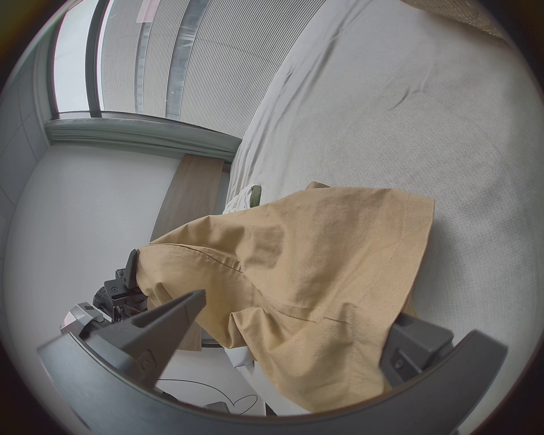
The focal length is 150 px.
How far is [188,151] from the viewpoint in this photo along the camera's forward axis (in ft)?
3.82

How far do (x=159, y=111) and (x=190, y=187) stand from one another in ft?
2.60

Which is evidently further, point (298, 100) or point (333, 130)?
point (298, 100)

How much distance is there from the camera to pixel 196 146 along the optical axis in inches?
44.47

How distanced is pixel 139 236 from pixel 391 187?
123.9 centimetres

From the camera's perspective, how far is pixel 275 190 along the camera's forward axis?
354mm

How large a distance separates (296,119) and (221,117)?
1.08 m

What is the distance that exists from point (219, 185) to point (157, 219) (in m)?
0.60

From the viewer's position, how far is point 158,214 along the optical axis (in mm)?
880

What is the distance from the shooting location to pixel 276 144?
39.1cm

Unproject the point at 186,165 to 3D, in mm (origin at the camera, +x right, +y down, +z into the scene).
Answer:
(-749, -462, 1149)

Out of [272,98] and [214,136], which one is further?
[214,136]

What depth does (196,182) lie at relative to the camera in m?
1.11

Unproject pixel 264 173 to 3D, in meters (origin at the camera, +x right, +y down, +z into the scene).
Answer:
(-0.021, -0.138, 0.445)

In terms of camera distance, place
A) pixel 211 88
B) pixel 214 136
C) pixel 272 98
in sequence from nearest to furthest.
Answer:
pixel 272 98 → pixel 211 88 → pixel 214 136

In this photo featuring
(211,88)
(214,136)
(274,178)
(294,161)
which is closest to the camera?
(294,161)

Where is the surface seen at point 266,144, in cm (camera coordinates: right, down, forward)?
(-1.9, -25.5, 47.9)

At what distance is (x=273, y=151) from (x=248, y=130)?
768 mm

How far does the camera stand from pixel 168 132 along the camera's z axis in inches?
37.35

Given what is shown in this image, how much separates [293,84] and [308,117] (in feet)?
0.77

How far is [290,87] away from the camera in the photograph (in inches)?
14.69

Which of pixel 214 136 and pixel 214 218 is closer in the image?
pixel 214 218

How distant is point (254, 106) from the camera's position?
0.99 m
